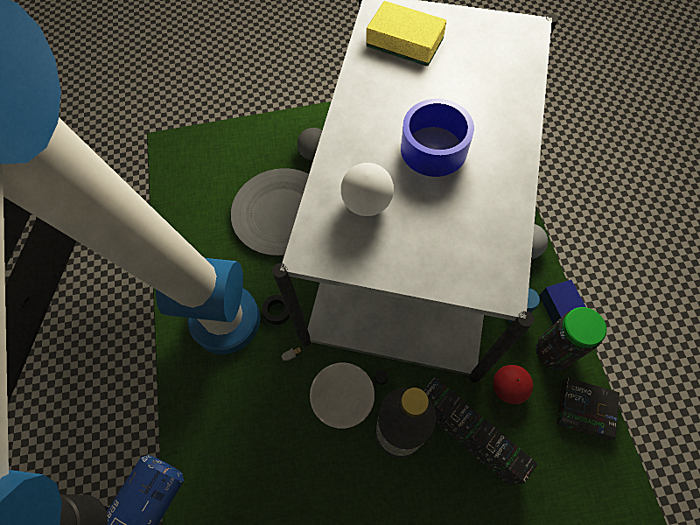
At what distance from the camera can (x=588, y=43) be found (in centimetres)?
220.1

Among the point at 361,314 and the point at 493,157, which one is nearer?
the point at 493,157

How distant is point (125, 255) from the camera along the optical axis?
0.530 m

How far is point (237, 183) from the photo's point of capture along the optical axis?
1073 millimetres

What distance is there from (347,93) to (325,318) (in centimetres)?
38.9

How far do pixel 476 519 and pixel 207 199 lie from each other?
762 mm

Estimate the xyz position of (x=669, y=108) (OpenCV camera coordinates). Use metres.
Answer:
(1.261, -0.605, 2.043)

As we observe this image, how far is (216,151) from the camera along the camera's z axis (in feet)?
3.637

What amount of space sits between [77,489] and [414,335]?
1213 millimetres

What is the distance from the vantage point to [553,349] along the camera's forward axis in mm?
833

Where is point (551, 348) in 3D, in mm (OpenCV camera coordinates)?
(326, 139, 838)

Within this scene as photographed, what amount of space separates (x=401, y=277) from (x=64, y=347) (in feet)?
4.845

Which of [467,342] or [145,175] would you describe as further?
[145,175]

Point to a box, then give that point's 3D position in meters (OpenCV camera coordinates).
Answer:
(588,409), at (0.387, 0.238, 0.841)

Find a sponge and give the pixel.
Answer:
(405, 32)

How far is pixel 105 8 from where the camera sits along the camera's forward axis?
7.764 feet

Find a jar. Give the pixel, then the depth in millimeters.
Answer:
[571,338], 770 millimeters

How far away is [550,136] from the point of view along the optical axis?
2002 millimetres

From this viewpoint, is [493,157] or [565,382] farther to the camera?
[565,382]

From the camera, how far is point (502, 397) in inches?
33.18
